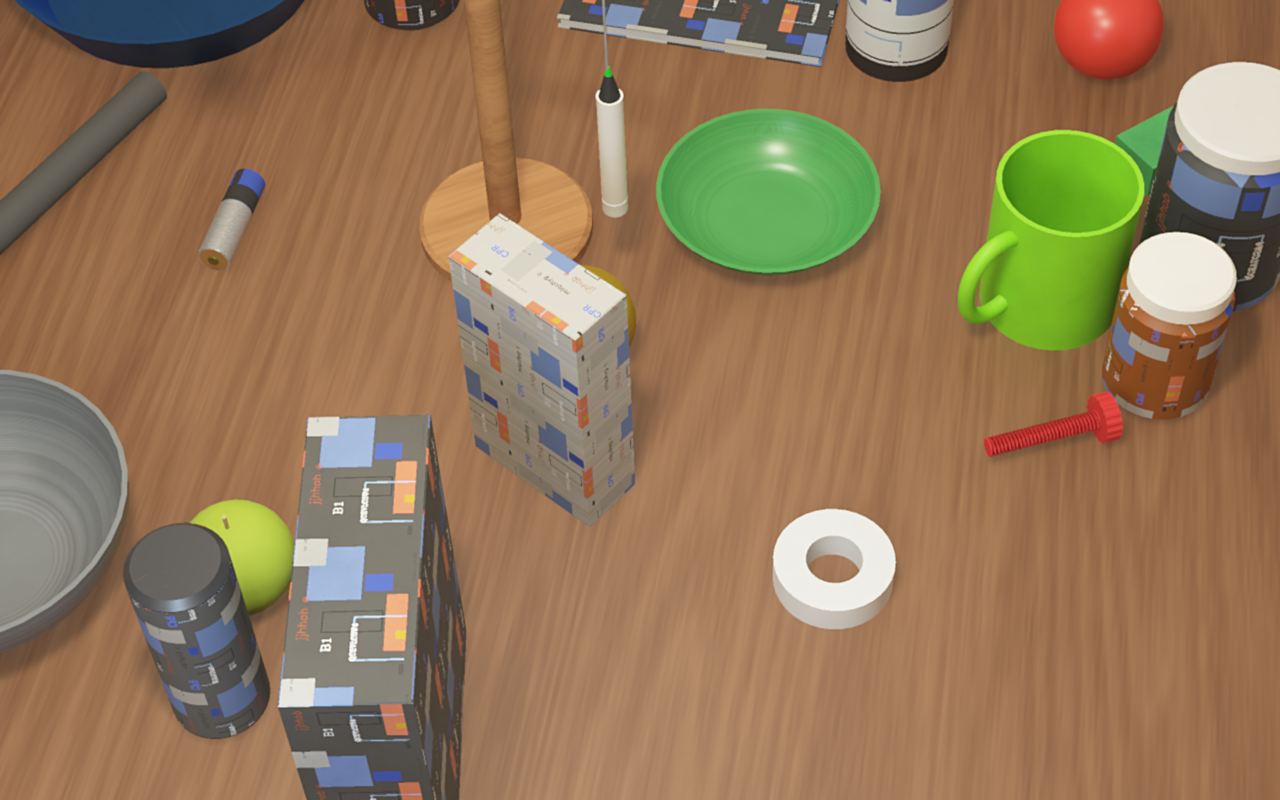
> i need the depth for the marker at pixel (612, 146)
4.1 feet
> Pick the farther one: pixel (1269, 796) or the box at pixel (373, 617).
pixel (1269, 796)
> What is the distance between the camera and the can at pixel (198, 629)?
3.6 feet
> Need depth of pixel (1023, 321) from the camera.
4.3 feet
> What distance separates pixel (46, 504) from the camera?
4.2 feet
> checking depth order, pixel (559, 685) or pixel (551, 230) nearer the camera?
pixel (559, 685)
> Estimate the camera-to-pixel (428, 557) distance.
3.4 feet
